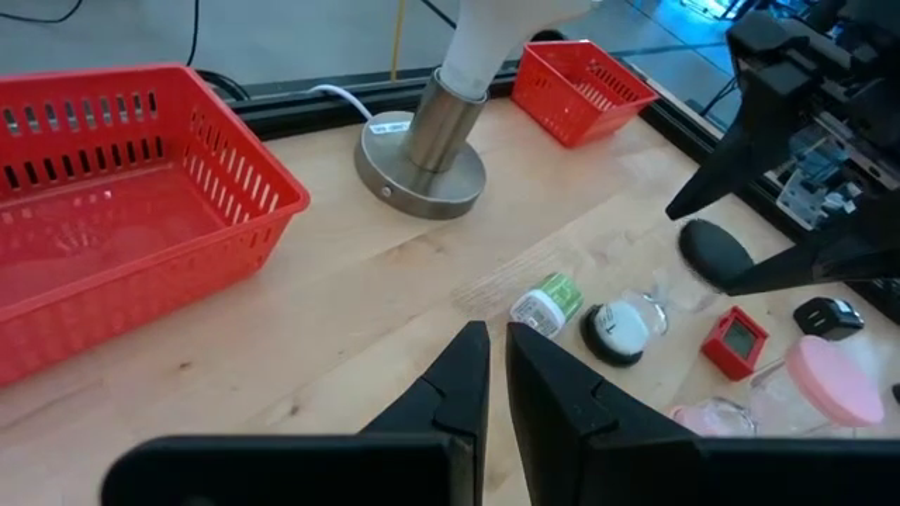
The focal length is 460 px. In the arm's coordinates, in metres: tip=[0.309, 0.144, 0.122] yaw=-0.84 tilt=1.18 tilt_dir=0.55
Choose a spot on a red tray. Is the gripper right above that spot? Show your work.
Red tray: pixel (151, 198)
Where the gripper would land: (360, 497)
Offset right in the image: about -0.134 m
Offset up in the image: about 0.127 m
Image right, in the arm's axes = (cos(yaw), sin(yaw)) = (cos(-0.84), sin(-0.84)) = (0.667, -0.745)
Image up, in the arm's axes = (-sin(yaw), cos(yaw)) = (0.745, 0.667)
Move = offset right * image right + offset up * image up = -0.134 * (0.667, -0.745) + 0.127 * (0.745, 0.667) = (0.005, 0.185) m
Target = tip + move = (0.309, 0.144) + (0.005, 0.185) = (0.314, 0.329) m
Length of the move = sqrt(0.005^2 + 0.185^2) = 0.185 m
Lined up (within 0.02 m)? 0.185 >= 0.02, so no
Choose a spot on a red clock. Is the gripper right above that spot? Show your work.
Red clock: pixel (733, 345)
Where the gripper would land: (360, 497)
Offset right in the image: about 0.265 m
Offset up in the image: about 0.133 m
Image right, in the arm's axes = (cos(yaw), sin(yaw)) = (cos(-0.84), sin(-0.84)) = (0.667, -0.745)
Image up, in the arm's axes = (-sin(yaw), cos(yaw)) = (0.745, 0.667)
Move = offset right * image right + offset up * image up = 0.265 * (0.667, -0.745) + 0.133 * (0.745, 0.667) = (0.276, -0.109) m
Target = tip + move = (0.309, 0.144) + (0.276, -0.109) = (0.585, 0.035) m
Length of the move = sqrt(0.276^2 + (-0.109)^2) = 0.297 m
Lined up (within 0.02 m)? 0.297 >= 0.02, so no
